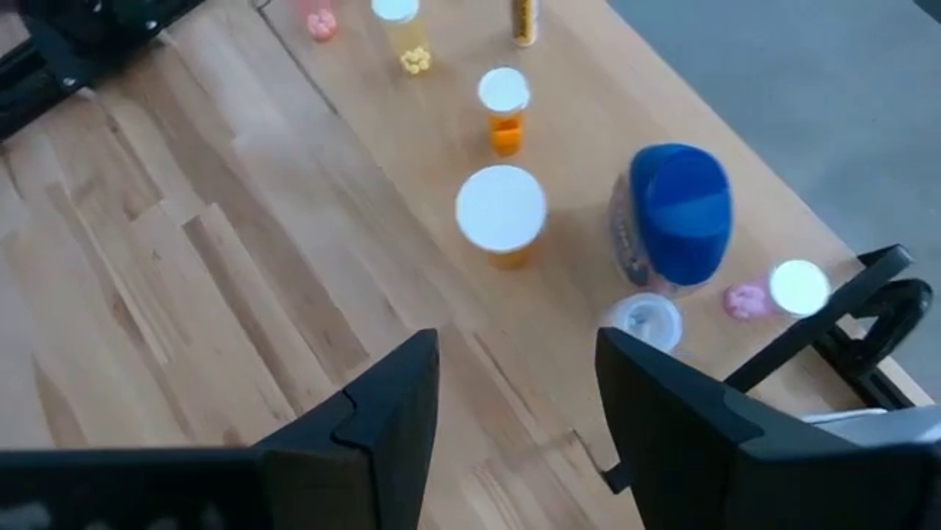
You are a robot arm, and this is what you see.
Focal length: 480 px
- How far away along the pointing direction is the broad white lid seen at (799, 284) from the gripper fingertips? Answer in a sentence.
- Counting only the direction the gripper points, the broad white lid seen at (799, 284) is ahead of the jaw tips by 4 inches.
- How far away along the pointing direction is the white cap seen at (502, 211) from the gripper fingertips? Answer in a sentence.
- Counting only the direction the gripper points, the white cap seen at (502, 211) is ahead of the jaw tips by 5 inches.
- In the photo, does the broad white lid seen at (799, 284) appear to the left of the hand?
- No.
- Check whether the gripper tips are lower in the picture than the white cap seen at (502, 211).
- Yes.
